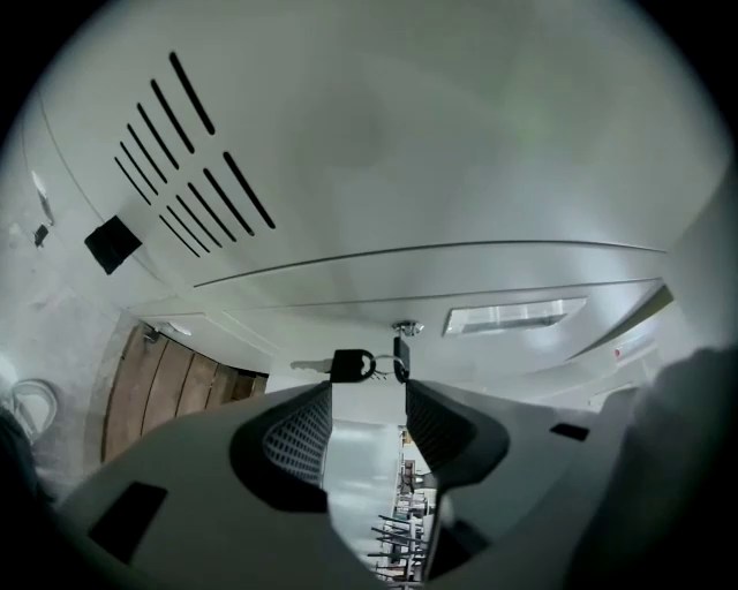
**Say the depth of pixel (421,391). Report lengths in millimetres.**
Depth: 78mm.

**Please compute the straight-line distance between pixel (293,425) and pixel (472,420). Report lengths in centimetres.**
They're about 6.6cm apart.

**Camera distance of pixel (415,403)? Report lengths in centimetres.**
That's 8.3cm.

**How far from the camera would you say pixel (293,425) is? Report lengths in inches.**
Somewhere near 2.3in.

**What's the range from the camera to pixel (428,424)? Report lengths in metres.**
0.069m, roughly.

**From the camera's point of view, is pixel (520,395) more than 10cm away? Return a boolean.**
True

